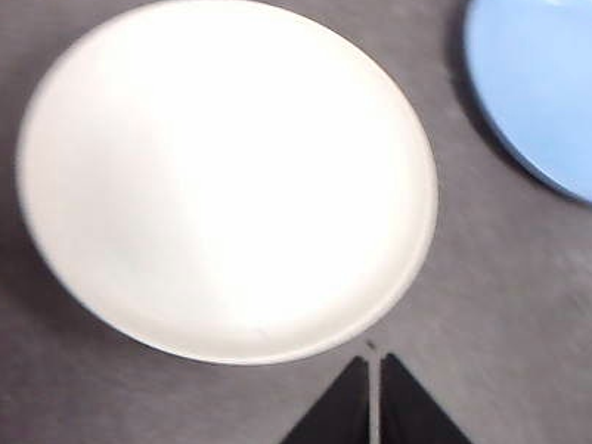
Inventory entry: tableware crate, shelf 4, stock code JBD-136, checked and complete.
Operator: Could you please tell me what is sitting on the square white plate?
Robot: The white plate is actually round, and nothing can be seen on it.
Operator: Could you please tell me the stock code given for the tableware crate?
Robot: The stock code for the tableware crate is JBD-136.
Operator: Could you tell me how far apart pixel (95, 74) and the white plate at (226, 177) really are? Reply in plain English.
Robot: They're about 0.081 metres apart.
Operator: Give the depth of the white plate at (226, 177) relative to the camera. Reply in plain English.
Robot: Around 0.363 metres.
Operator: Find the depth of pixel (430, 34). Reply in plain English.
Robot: Somewhere near 0.438 metres.
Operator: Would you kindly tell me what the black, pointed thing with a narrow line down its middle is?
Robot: It appears to be the tip of the gripper.
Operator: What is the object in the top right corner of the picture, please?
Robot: A blue plate
